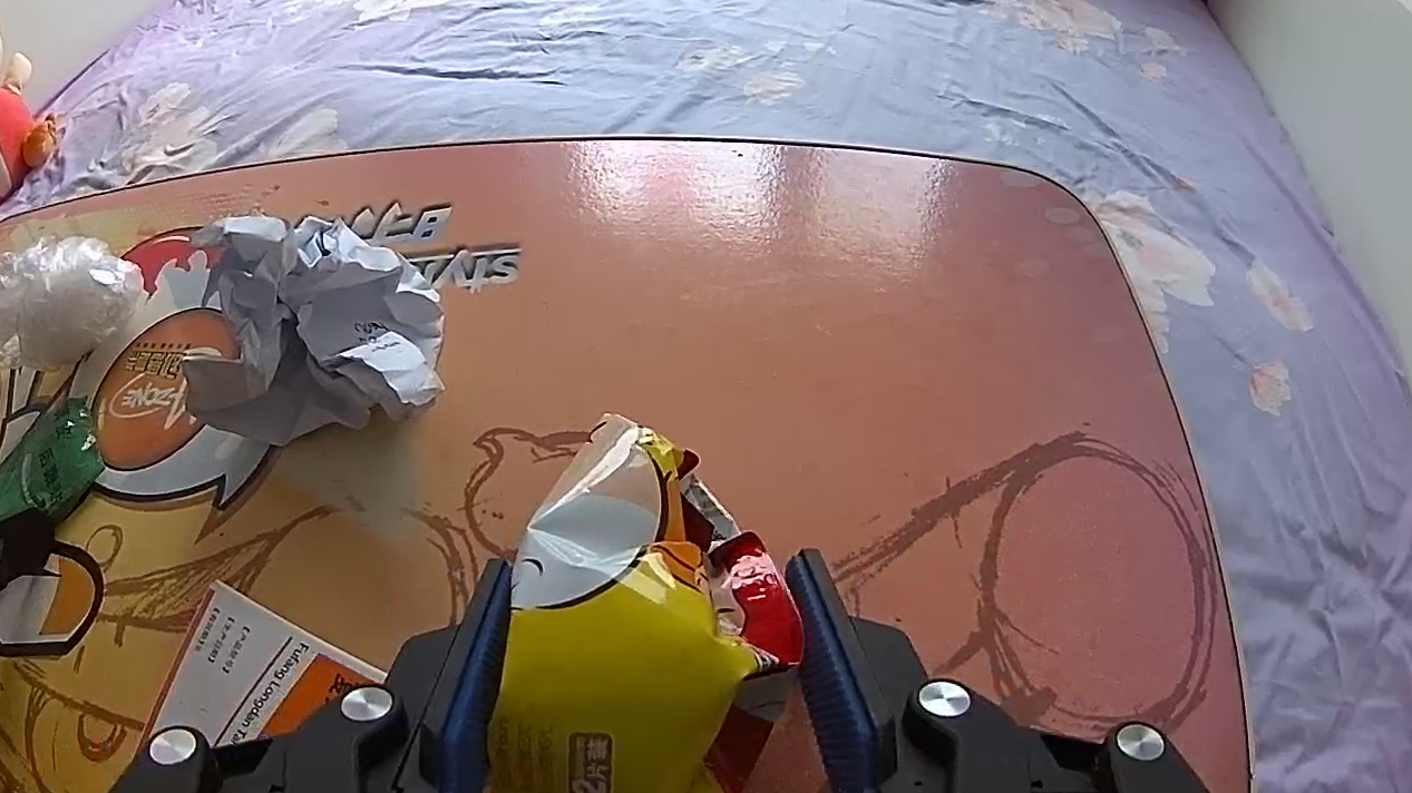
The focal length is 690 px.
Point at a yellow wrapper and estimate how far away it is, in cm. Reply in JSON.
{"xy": [620, 684], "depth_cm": 9.1}
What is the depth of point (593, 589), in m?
0.098
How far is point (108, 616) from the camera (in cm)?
12.6
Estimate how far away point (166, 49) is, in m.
0.910
